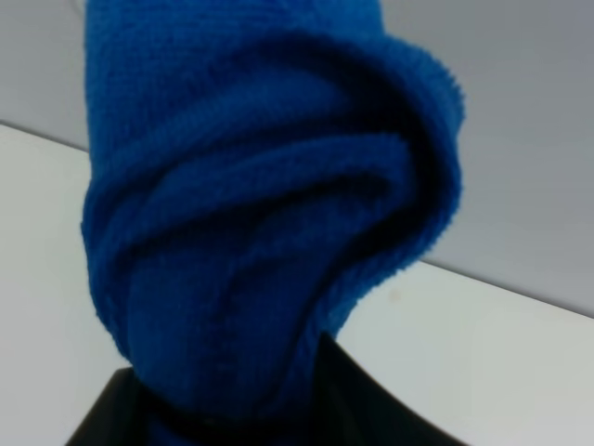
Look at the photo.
Say the depth of the surface at (20, 215).
(1) 32 centimetres (2) 100 centimetres (3) 56 centimetres
Answer: 3
Identify the one closer to the camera: the surface at (555, 359) or the surface at (42, 232).
(1) the surface at (555, 359) (2) the surface at (42, 232)
Answer: 1
Let me know the depth of the surface at (471, 373).
(1) 43 centimetres (2) 74 centimetres
Answer: 1
